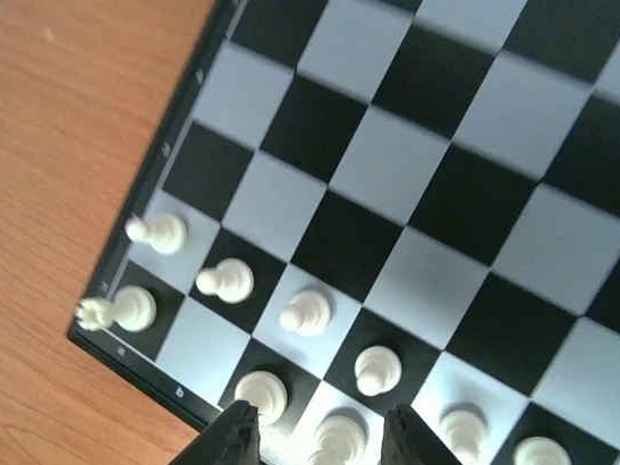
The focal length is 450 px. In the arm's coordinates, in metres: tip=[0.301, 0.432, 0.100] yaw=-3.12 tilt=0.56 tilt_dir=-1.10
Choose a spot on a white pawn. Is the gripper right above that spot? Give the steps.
White pawn: at (230, 280)
Where the gripper would land: (363, 377)
Gap right in the image ≈ -0.050 m
Gap up in the image ≈ 0.030 m
Image right, in the arm's axes = (cos(yaw), sin(yaw)) = (cos(-3.12), sin(-3.12)) = (-1.000, -0.022)
Image up, in the arm's axes = (-sin(yaw), cos(yaw)) = (0.022, -1.000)
Move = gap right × image right + gap up × image up = -0.050 × (-1.000, -0.022) + 0.030 × (0.022, -1.000) = (0.051, -0.029) m
Target = tip + move = (0.301, 0.432) + (0.051, -0.029) = (0.352, 0.403) m
Distance to move = √(0.051² + (-0.029)²) = 0.059 m
Lined up (within 0.02 m)? 0.059 ≥ 0.02, so no
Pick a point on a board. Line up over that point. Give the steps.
Board: at (457, 167)
Where the gripper would land: (363, 377)
Gap right in the image ≈ 0.028 m
Gap up in the image ≈ 0.067 m
Image right, in the arm's axes = (cos(yaw), sin(yaw)) = (cos(-3.12), sin(-3.12)) = (-1.000, -0.022)
Image up, in the arm's axes = (-sin(yaw), cos(yaw)) = (0.022, -1.000)
Move = gap right × image right + gap up × image up = 0.028 × (-1.000, -0.022) + 0.067 × (0.022, -1.000) = (-0.027, -0.068) m
Target = tip + move = (0.301, 0.432) + (-0.027, -0.068) = (0.274, 0.364) m
Distance to move = √((-0.027)² + (-0.068)²) = 0.073 m
Lined up before moving (within 0.02 m)? 0.073 ≥ 0.02, so no
